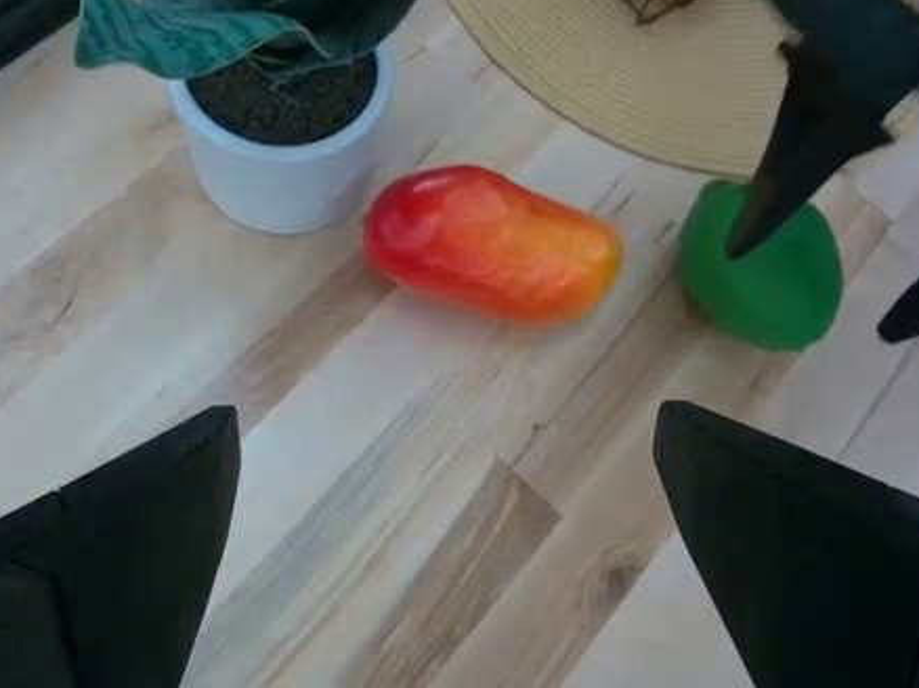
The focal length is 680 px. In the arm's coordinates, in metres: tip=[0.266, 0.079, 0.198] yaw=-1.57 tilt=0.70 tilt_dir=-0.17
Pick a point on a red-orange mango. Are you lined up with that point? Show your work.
Red-orange mango: pixel (496, 244)
Spot straight below the gripper: (344, 512)
Error right in the picture ≈ 0.059 m
Error up in the picture ≈ 0.108 m
Picture right, in the arm's axes = (cos(yaw), sin(yaw)) = (cos(-1.57), sin(-1.57)) = (0.001, -1.000)
Picture up, in the arm's axes = (-sin(yaw), cos(yaw)) = (1.000, 0.001)
Move = error right × picture right + error up × picture up = 0.059 × (0.001, -1.000) + 0.108 × (1.000, 0.001) = (0.108, -0.059) m
Target = tip + move = (0.266, 0.079) + (0.108, -0.059) = (0.374, 0.020) m
Distance to move = √(0.108² + (-0.059)²) = 0.123 m
Lined up (within 0.02 m)? 0.123 ≥ 0.02, so no
